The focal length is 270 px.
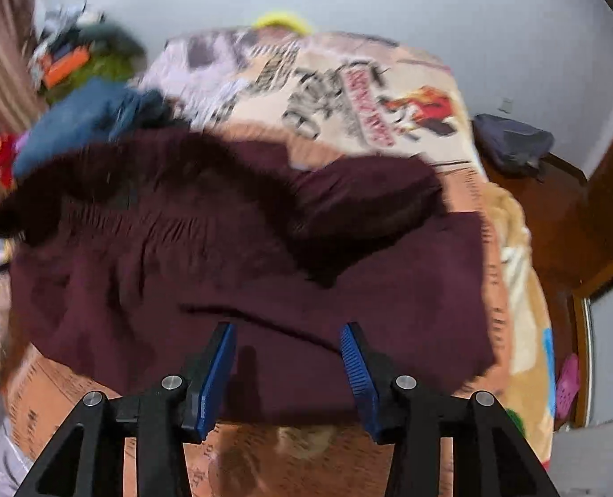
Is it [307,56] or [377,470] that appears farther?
[307,56]

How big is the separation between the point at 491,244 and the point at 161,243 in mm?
290

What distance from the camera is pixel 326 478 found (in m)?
0.116

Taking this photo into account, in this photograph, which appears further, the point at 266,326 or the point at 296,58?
the point at 296,58

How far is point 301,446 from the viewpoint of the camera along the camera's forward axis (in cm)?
12.8

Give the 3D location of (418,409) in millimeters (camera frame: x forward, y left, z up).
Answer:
(62, -32, -44)

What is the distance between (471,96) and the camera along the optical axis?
1.133 m

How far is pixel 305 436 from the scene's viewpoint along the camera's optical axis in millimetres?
132

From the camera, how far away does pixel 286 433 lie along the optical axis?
0.436 feet

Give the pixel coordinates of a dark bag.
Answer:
(512,144)

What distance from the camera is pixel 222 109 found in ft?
1.288

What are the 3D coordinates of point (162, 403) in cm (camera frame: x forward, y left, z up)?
(6.1, 4.0, -4.4)

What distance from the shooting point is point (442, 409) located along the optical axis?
66mm

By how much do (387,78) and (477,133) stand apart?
975 mm

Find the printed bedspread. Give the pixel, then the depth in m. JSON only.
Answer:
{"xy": [360, 98], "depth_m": 0.458}

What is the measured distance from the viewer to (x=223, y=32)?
557 mm

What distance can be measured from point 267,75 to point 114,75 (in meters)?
1.417

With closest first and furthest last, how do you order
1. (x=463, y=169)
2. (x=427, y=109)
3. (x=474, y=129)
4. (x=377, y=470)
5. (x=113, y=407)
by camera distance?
1. (x=113, y=407)
2. (x=377, y=470)
3. (x=463, y=169)
4. (x=427, y=109)
5. (x=474, y=129)

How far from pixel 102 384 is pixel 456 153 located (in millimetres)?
524
